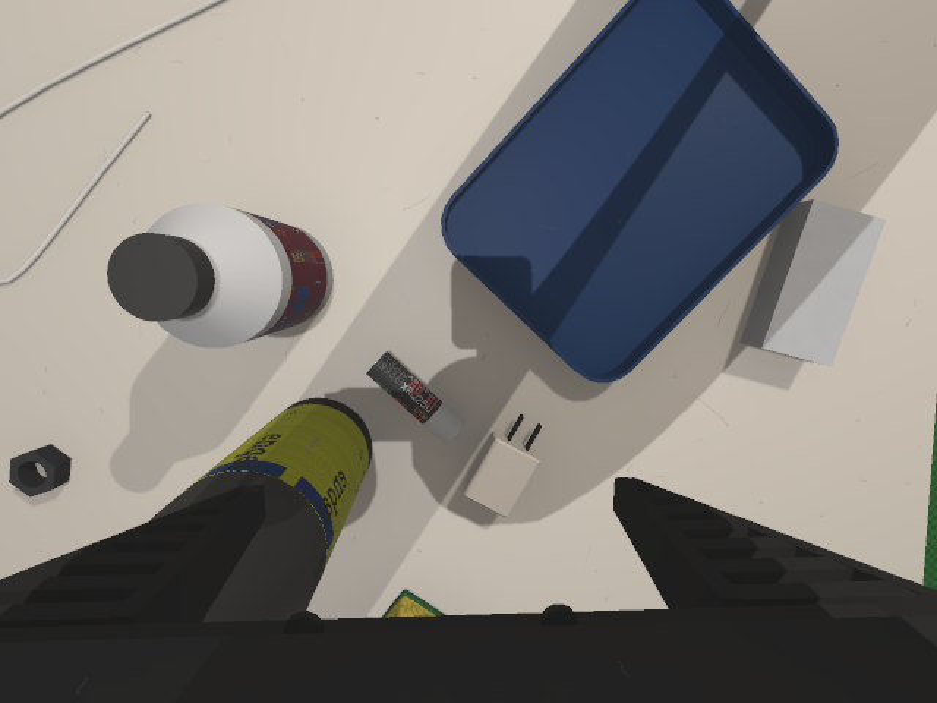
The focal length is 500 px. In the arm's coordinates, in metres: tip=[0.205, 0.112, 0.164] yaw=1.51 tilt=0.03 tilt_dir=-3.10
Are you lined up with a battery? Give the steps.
Battery: pixel (416, 397)
Spot straight below the gripper: (448, 361)
Gap right in the picture ≈ -0.019 m
Gap up in the picture ≈ -0.018 m
Picture right, in the arm's axes = (cos(yaw), sin(yaw)) = (cos(1.51), sin(1.51)) = (0.061, 0.998)
Picture up, in the arm's axes = (-sin(yaw), cos(yaw)) = (-0.998, 0.061)
Move = gap right * picture right + gap up * picture up = -0.019 * (0.061, 0.998) + (-0.018) * (-0.998, 0.061) = (0.017, -0.020) m
Goal = tip + move = (0.205, 0.112) + (0.017, -0.020) = (0.222, 0.092) m
Length of the move = sqrt(0.017^2 + (-0.020)^2) = 0.026 m
Lined up (within 0.02 m)? 0.026 >= 0.02, so no
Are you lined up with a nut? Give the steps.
Nut: pixel (30, 472)
Spot straight below the gripper: (448, 361)
Gap right in the picture ≈ -0.259 m
Gap up in the picture ≈ -0.064 m
Picture right, in the arm's axes = (cos(yaw), sin(yaw)) = (cos(1.51), sin(1.51)) = (0.061, 0.998)
Picture up, in the arm's axes = (-sin(yaw), cos(yaw)) = (-0.998, 0.061)
Move = gap right * picture right + gap up * picture up = -0.259 * (0.061, 0.998) + (-0.064) * (-0.998, 0.061) = (0.048, -0.262) m
Goal = tip + move = (0.205, 0.112) + (0.048, -0.262) = (0.253, -0.150) m
Length of the move = sqrt(0.048^2 + (-0.262)^2) = 0.266 m
Lined up (within 0.02 m)? 0.266 >= 0.02, so no
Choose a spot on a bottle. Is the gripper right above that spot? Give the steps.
Bottle: pixel (299, 506)
Spot straight below the gripper: (448, 361)
Gap right in the picture ≈ -0.056 m
Gap up in the picture ≈ -0.033 m
Picture right, in the arm's axes = (cos(yaw), sin(yaw)) = (cos(1.51), sin(1.51)) = (0.061, 0.998)
Picture up, in the arm's axes = (-sin(yaw), cos(yaw)) = (-0.998, 0.061)
Move = gap right * picture right + gap up * picture up = -0.056 * (0.061, 0.998) + (-0.033) * (-0.998, 0.061) = (0.030, -0.058) m
Goal = tip + move = (0.205, 0.112) + (0.030, -0.058) = (0.235, 0.054) m
Length of the move = sqrt(0.030^2 + (-0.058)^2) = 0.065 m
Lined up (within 0.02 m)? 0.065 >= 0.02, so no
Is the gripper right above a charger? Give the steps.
Charger: pixel (502, 470)
Spot straight below the gripper: (448, 361)
Gap right in the picture ≈ 0.032 m
Gap up in the picture ≈ -0.063 m
Picture right, in the arm's axes = (cos(yaw), sin(yaw)) = (cos(1.51), sin(1.51)) = (0.061, 0.998)
Picture up, in the arm's axes = (-sin(yaw), cos(yaw)) = (-0.998, 0.061)
Move = gap right * picture right + gap up * picture up = 0.032 * (0.061, 0.998) + (-0.063) * (-0.998, 0.061) = (0.065, 0.028) m
Goal = tip + move = (0.205, 0.112) + (0.065, 0.028) = (0.270, 0.140) m
Length of the move = sqrt(0.065^2 + 0.028^2) = 0.071 m
Lined up (within 0.02 m)? 0.071 >= 0.02, so no
